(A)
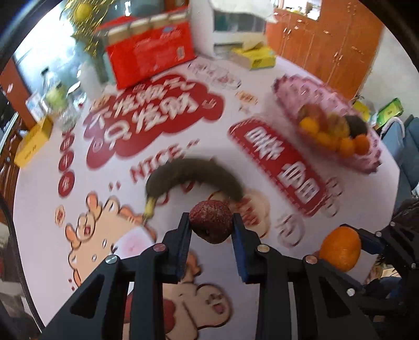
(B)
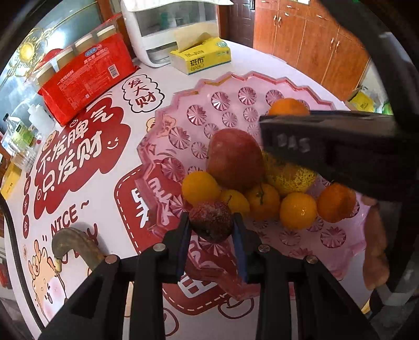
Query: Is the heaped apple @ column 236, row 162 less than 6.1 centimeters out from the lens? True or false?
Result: false
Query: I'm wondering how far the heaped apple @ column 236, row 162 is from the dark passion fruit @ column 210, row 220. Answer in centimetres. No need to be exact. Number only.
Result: 6
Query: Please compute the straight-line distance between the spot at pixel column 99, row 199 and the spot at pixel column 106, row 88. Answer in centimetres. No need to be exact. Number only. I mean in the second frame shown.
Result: 35
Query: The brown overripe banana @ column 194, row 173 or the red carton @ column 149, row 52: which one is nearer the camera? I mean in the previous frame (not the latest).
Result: brown overripe banana
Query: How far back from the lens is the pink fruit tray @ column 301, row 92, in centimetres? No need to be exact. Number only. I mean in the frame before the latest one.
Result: 30
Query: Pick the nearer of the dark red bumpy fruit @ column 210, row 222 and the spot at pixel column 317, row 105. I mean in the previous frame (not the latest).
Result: dark red bumpy fruit @ column 210, row 222
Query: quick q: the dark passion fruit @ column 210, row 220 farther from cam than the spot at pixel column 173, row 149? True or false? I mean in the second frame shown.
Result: false
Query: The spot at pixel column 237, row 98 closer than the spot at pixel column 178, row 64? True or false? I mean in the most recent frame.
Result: true
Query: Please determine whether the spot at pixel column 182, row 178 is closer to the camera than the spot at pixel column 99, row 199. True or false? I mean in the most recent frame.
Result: true
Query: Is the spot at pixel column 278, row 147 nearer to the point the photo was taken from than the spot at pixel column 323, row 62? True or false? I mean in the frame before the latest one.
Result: true
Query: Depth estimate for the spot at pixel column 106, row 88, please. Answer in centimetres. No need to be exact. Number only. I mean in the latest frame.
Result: 34
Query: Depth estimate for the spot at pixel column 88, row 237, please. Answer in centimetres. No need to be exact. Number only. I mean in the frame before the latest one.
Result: 19
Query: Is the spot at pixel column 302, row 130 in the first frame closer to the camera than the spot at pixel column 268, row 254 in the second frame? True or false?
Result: false
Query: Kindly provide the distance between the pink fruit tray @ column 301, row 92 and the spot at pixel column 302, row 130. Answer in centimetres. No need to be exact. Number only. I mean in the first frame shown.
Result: 17
